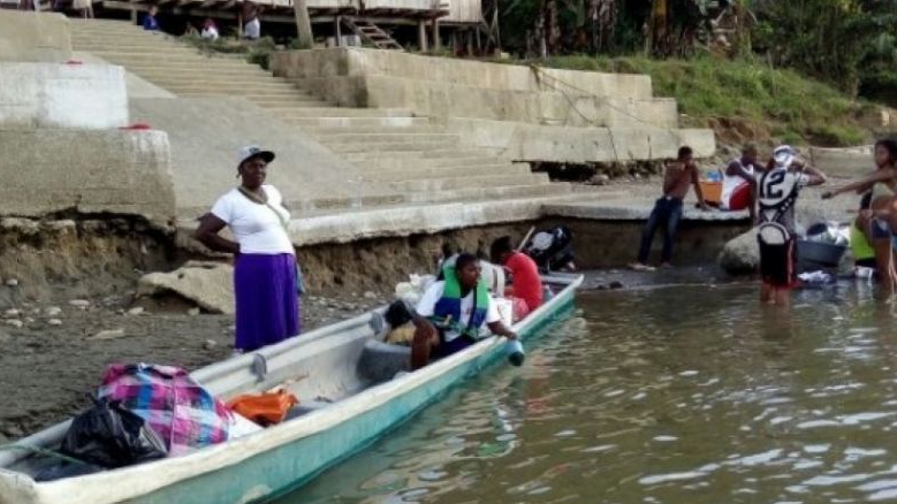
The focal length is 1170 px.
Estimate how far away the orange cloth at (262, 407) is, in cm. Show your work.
Edges: (232, 411), (298, 400)
Actual size ≈ 35.8 cm
Size in pixels = √((298 - 232)² + (411 - 400)²) = 67 px
Depth = focal length · actual size / size in pixels = 1170 · 35.8 / 67 = 625.2 cm
